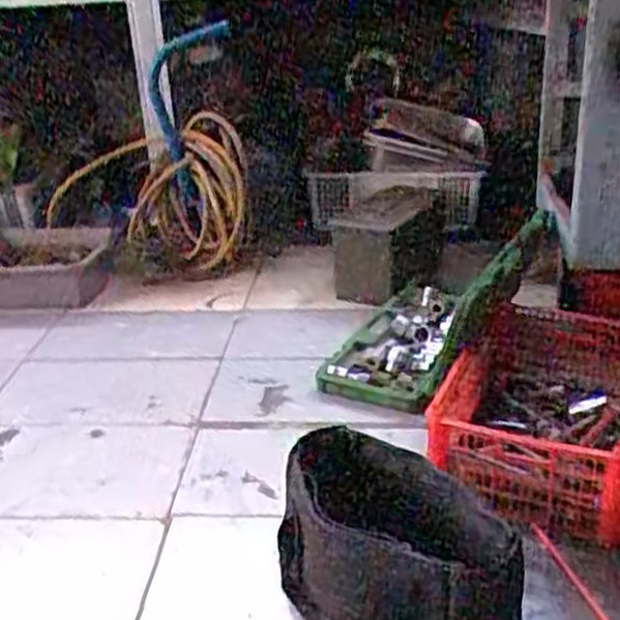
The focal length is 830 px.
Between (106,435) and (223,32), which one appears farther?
(223,32)

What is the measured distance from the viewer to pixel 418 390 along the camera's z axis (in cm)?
140.3

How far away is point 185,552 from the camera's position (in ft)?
3.80

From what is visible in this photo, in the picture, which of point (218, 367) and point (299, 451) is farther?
point (218, 367)

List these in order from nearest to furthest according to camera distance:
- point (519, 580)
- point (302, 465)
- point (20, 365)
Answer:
point (519, 580)
point (302, 465)
point (20, 365)

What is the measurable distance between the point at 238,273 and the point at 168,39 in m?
0.51

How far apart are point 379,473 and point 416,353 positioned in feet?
1.74

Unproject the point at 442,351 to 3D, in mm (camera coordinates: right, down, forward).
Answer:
(237, 74, 1485)

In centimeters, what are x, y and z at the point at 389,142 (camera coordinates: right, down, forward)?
(17.1, -35.8, 178.9)

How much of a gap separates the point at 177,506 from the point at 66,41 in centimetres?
116.2

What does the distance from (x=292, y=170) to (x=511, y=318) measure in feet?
1.97

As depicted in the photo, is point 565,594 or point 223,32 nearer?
point 565,594

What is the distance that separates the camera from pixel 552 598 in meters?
1.04

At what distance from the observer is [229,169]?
1.78m

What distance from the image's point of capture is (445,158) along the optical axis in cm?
170.9

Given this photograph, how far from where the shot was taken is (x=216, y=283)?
73.09 inches

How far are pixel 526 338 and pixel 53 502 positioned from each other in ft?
2.76

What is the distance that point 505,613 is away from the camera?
2.996 ft

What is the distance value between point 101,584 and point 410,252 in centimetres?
107.5

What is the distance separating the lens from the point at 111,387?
149.1 centimetres

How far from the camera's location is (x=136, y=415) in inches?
55.60

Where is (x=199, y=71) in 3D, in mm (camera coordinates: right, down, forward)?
(-224, -481, 1699)

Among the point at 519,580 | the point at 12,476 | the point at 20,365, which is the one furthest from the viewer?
the point at 20,365
